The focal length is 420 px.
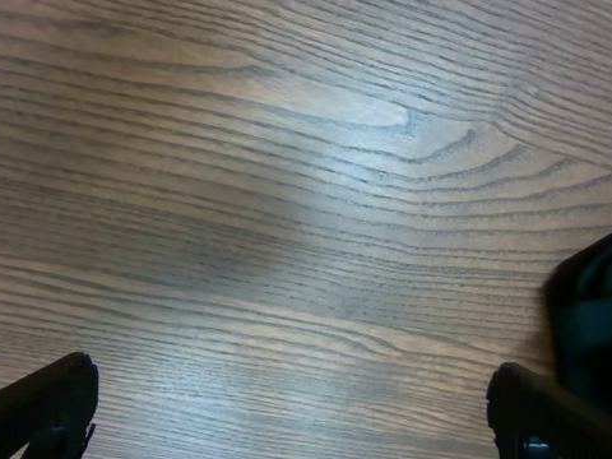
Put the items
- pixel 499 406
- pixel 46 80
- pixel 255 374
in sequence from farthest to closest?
pixel 255 374
pixel 46 80
pixel 499 406

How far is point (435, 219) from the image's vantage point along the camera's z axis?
23.4cm

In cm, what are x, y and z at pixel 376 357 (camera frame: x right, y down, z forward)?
(4.3, 7.7, 25.1)

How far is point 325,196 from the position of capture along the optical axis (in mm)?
222

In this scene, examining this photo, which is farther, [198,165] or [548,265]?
[548,265]

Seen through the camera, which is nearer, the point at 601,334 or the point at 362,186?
the point at 362,186

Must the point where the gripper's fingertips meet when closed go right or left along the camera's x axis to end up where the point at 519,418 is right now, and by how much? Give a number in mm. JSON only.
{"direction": "right", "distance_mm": 47}

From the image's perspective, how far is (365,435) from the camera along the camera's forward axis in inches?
10.39

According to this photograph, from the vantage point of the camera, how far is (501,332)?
10.19 inches

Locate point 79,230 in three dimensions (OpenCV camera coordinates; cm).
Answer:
(-11.6, 0.0, 20.8)

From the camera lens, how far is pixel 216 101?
0.202m

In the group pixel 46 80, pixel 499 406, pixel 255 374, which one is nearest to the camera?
pixel 499 406

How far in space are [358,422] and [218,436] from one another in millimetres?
87

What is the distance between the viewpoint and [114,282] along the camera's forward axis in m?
0.217

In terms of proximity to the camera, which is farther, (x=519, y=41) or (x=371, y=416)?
(x=371, y=416)

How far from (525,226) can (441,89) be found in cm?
9.5

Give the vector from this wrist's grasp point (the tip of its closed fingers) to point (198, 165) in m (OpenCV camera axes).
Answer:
(-0.051, -0.066, 0.113)

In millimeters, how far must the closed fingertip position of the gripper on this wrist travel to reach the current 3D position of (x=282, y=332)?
145

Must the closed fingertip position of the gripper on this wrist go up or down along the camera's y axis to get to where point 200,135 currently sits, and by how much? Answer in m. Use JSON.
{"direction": "up", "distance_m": 0.081}

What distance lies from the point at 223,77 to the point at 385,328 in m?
0.165

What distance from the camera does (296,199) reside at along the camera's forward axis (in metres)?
0.220

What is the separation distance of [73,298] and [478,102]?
9.41 inches

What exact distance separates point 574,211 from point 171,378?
253 millimetres

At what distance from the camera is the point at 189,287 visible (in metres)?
0.223

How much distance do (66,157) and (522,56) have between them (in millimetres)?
237

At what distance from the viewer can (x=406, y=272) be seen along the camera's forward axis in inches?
9.42

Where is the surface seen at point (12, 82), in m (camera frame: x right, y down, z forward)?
(-0.137, -0.069, 0.188)
